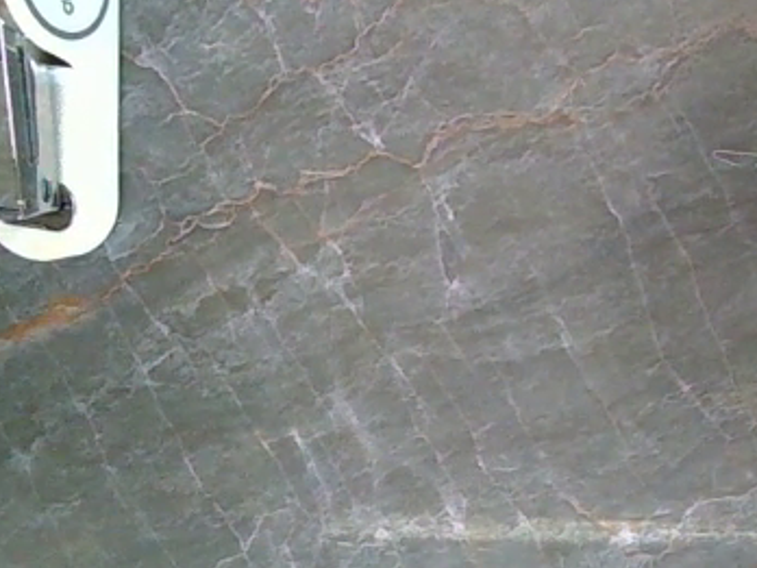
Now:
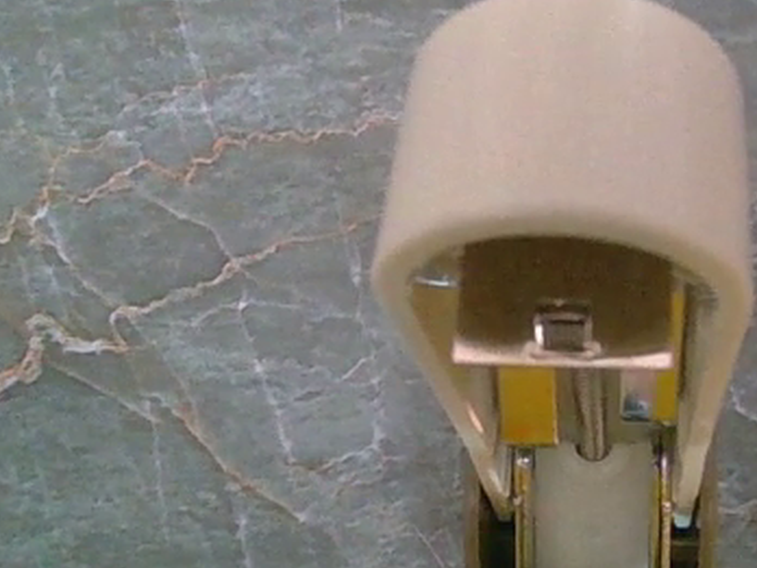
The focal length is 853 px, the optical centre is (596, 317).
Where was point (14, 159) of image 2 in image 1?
out of view
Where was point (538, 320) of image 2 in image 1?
out of view
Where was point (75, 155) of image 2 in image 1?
out of view
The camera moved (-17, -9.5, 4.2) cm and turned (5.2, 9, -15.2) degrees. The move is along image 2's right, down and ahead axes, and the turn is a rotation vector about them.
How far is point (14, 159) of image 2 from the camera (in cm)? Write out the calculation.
Match in image 1: out of view, so can't triangulate
Depth ≈ 11.5 cm
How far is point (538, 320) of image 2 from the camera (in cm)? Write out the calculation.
Match in image 1: out of view, so can't triangulate
Depth ≈ 5.0 cm
